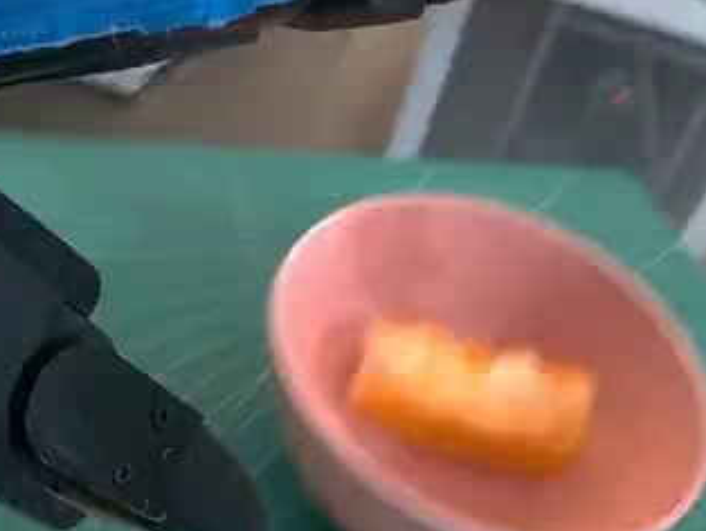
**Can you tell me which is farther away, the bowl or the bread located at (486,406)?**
The bowl

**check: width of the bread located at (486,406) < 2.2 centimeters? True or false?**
False

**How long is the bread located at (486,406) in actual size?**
Roughly 11 centimeters

